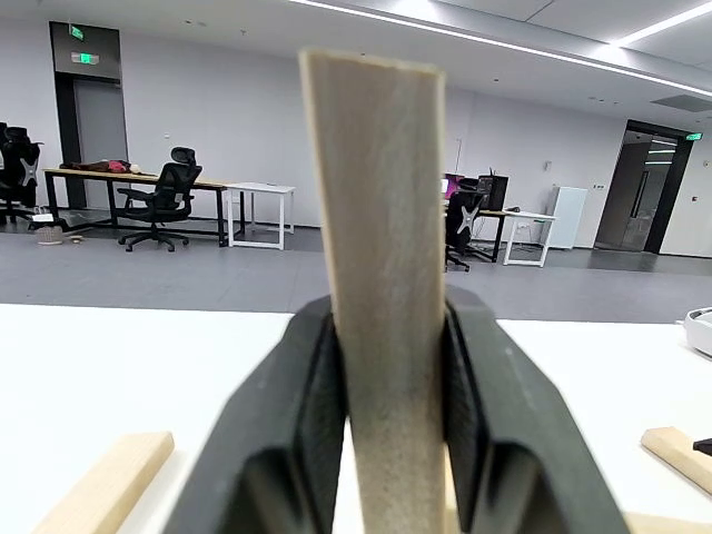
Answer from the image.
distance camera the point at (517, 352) Close to 6.4cm.
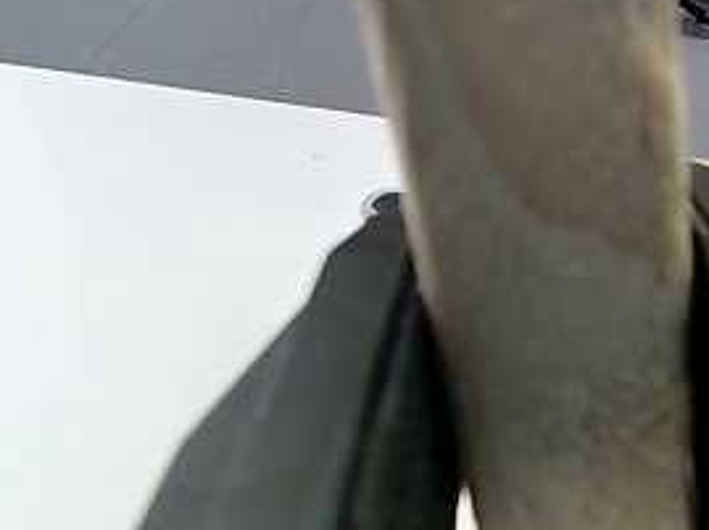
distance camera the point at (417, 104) Close to 6.3cm.
